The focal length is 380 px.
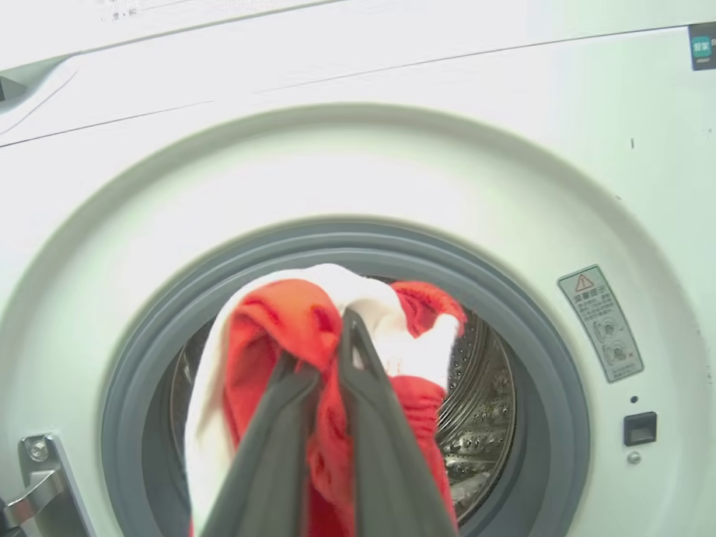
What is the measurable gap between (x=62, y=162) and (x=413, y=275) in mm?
210

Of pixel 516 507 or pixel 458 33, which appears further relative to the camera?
pixel 516 507

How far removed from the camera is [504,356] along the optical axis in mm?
272

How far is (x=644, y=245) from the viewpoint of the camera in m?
0.228

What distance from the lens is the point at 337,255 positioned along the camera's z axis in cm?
22.6

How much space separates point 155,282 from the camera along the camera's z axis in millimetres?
225

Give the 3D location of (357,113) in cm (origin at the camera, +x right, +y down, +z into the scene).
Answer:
(-0.1, -8.3, 20.9)

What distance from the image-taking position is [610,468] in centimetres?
26.8

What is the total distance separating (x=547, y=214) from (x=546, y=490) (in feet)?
0.630

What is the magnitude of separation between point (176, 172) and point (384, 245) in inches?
5.05

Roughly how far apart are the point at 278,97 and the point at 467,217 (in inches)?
4.97

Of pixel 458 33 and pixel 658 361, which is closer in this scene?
pixel 458 33

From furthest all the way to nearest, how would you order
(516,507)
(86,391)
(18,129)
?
(516,507)
(86,391)
(18,129)

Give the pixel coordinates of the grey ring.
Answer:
(529,378)

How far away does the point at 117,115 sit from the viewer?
196mm

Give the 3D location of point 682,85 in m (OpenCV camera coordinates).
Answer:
(0.172, -0.097, 0.212)

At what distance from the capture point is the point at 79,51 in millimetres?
187

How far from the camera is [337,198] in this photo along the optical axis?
0.737 ft
